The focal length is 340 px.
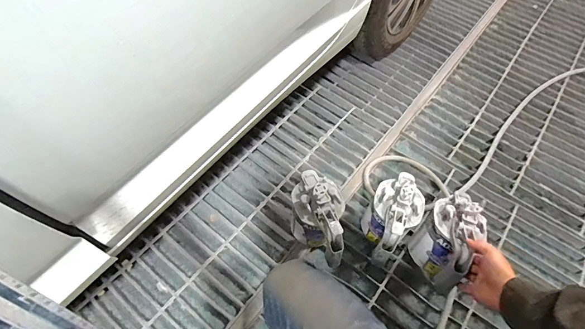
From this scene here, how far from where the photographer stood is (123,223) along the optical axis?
1.617 ft

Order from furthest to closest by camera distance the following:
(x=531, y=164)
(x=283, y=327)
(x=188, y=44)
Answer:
(x=531, y=164) > (x=188, y=44) > (x=283, y=327)

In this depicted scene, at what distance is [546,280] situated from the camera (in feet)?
2.745

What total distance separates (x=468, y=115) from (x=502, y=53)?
0.357 metres

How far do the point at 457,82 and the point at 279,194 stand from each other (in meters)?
0.748

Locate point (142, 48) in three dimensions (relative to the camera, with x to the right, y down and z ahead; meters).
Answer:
(-0.336, -0.261, 0.761)

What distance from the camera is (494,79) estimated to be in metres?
1.187

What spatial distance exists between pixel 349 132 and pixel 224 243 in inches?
19.50

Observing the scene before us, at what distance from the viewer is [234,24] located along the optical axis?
0.810 m

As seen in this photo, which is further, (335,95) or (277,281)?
(335,95)

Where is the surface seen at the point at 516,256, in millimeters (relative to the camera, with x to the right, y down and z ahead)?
(576, 238, 872)

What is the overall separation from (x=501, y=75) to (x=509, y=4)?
453 millimetres

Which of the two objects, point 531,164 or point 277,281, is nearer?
point 277,281

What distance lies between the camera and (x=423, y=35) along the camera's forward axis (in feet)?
4.208

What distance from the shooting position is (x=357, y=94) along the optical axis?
114.0 cm

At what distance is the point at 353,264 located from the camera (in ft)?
2.766

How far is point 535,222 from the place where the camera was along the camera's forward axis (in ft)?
3.021

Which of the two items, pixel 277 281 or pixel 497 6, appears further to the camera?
pixel 497 6

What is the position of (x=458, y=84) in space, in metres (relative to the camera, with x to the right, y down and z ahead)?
(0.572, -0.277, 1.172)

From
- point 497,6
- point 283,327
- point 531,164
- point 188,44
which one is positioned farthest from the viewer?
point 497,6

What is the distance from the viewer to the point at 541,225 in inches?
36.03

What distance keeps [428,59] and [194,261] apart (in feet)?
3.426

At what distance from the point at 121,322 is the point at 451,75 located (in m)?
1.227
